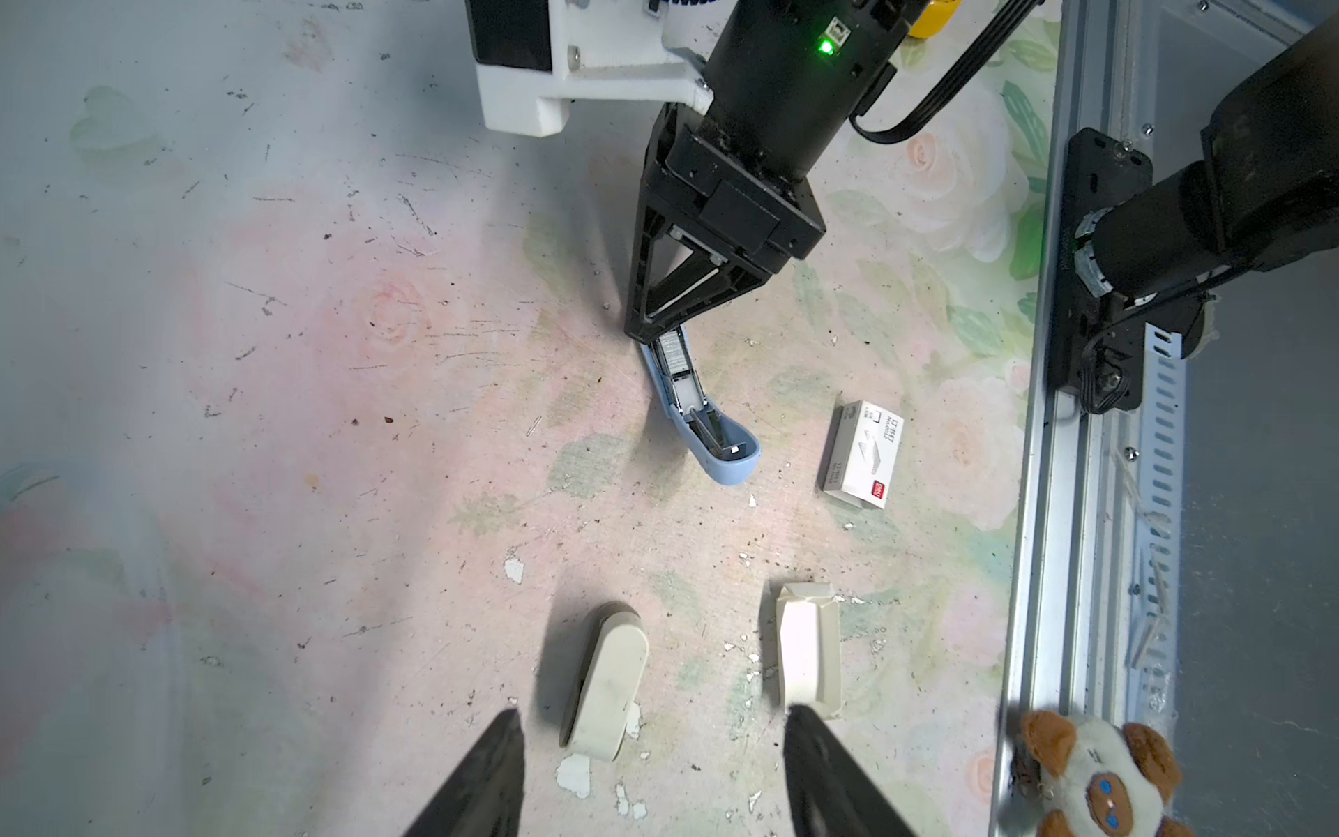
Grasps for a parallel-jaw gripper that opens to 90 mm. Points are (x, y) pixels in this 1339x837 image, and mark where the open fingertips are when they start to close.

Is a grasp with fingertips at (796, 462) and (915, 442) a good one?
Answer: Yes

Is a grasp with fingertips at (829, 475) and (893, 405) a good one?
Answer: No

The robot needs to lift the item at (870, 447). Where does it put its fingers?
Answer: [[819, 439], [895, 472]]

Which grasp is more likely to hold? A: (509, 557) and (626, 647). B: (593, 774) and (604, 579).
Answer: B

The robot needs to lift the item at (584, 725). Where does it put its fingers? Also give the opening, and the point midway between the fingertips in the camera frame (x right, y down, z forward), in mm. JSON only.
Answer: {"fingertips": [[561, 665], [645, 691]], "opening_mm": 44, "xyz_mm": [-24, 103, 234]}

